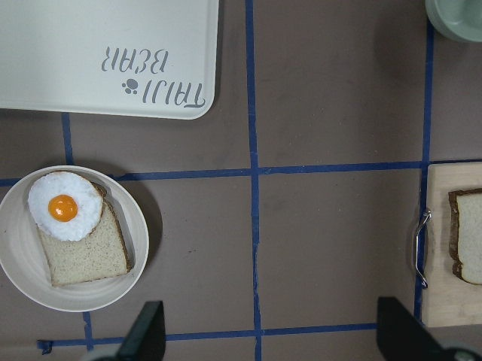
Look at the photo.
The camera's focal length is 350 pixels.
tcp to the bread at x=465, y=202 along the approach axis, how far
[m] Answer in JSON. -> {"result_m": 0.302}
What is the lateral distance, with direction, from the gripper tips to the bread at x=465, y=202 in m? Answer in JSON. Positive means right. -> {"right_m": 0.281}
